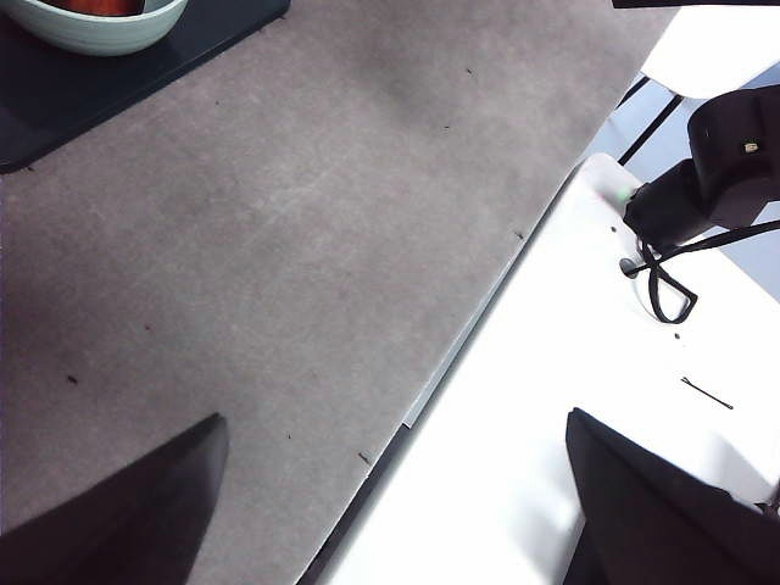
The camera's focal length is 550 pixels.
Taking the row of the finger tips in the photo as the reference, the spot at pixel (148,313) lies above it.
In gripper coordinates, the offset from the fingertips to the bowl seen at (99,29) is 6.4 inches left, 3.9 inches up and 8.8 inches forward.
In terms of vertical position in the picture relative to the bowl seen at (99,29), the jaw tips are further down.
